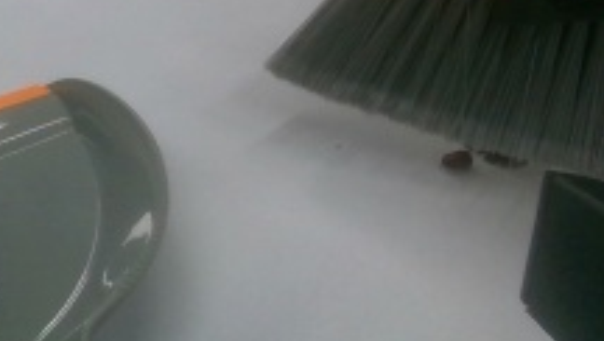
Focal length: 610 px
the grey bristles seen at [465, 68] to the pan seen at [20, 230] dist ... 6.8 in
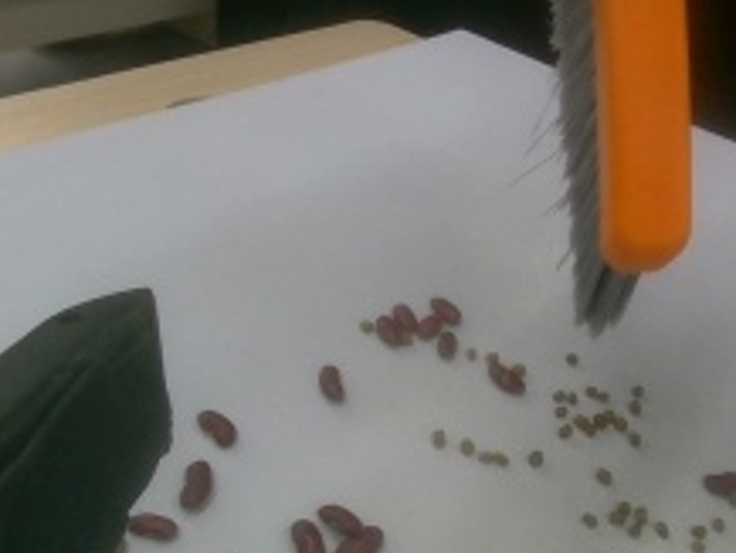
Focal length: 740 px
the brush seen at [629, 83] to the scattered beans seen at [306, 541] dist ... 6.2 in
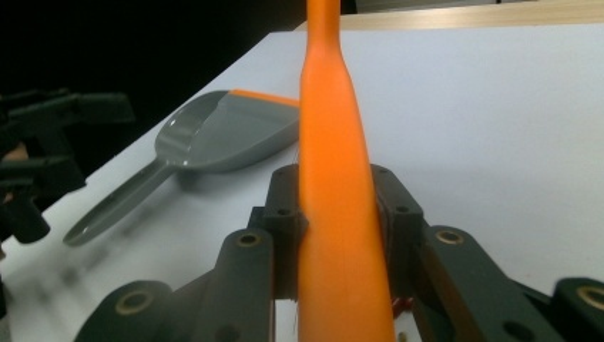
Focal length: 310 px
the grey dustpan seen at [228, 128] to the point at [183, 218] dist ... 4.9 in
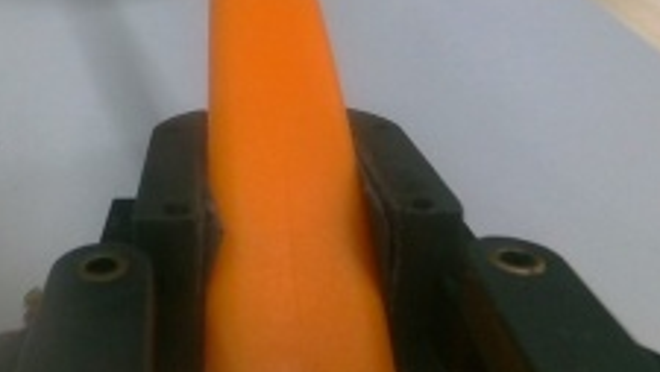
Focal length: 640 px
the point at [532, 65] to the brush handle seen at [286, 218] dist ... 8.4 in
